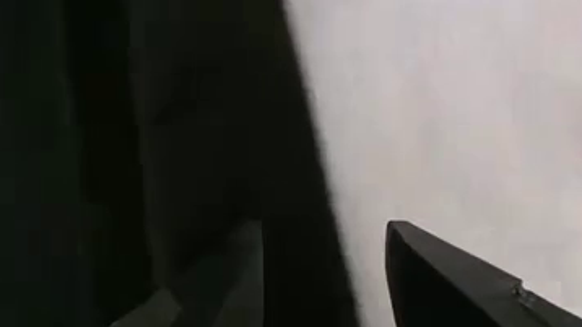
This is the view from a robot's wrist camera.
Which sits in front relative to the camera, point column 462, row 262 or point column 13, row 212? point column 462, row 262
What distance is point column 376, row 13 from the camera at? 159 millimeters
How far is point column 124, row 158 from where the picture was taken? 145 millimeters
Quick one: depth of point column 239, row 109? 149 millimeters
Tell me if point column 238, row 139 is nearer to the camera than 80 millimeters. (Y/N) N
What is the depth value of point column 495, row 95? 156 millimeters
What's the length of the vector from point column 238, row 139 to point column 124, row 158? 32 millimeters
